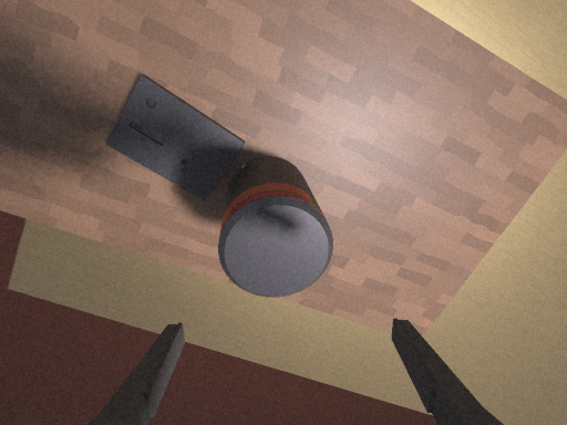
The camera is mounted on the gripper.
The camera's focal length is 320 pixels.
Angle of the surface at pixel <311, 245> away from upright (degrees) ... 90°
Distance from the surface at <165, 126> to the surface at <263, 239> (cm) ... 14 centimetres
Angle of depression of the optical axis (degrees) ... 66°
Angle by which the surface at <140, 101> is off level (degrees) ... 1°
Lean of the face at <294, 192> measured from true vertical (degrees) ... 0°
